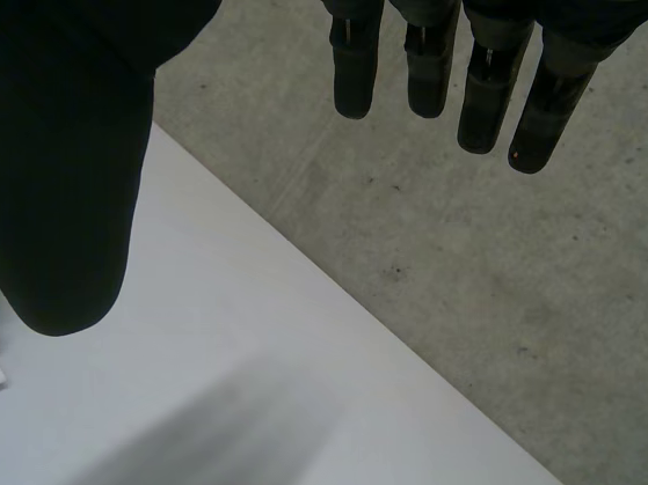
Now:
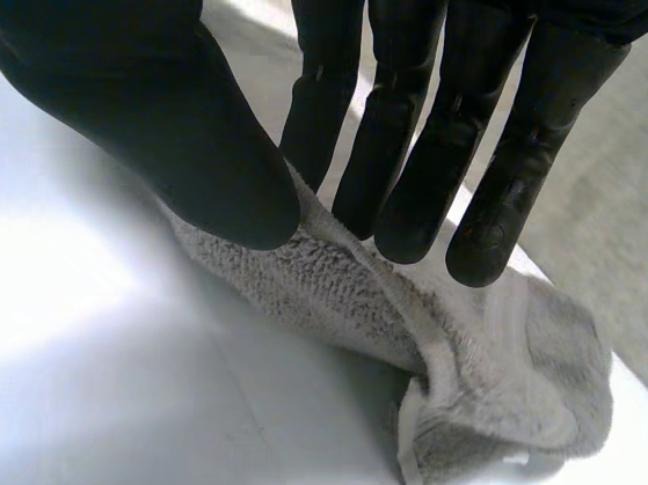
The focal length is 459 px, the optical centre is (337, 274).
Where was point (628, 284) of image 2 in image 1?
[363, 248]
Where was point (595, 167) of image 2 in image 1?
[320, 151]
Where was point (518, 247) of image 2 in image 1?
[274, 230]
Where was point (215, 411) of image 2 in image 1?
out of view
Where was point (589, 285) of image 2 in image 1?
[335, 254]
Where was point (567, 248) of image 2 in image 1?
[313, 225]
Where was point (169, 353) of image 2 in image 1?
out of view
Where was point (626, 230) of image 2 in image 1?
[353, 204]
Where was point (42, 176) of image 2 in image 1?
out of view
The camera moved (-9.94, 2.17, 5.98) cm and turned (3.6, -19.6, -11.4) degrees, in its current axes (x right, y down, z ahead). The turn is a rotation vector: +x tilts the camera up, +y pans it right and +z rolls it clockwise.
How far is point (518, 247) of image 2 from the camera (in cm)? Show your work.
Same point in image 1: (274, 230)
Lens distortion: small
Without the rotation = (274, 230) rotated by (-3.6, 19.6, 11.4) degrees = (439, 263)
Disparity in x = 439 − 518 = -79 px
Pixels from centre = 439 − 337 = 102 px
Depth = (focal length × move right − pixels from centre × move ahead) ÷ disparity = (459 × (-9.94) − 102 × 5.98) ÷ (-79) = (-4562.46 − 609.96) ÷ (-79) = -5172.42 ÷ (-79) = 65.5 cm
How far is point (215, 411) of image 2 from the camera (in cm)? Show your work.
Same point in image 1: out of view, so can't triangulate
Estimated depth ≈ 16.9 cm
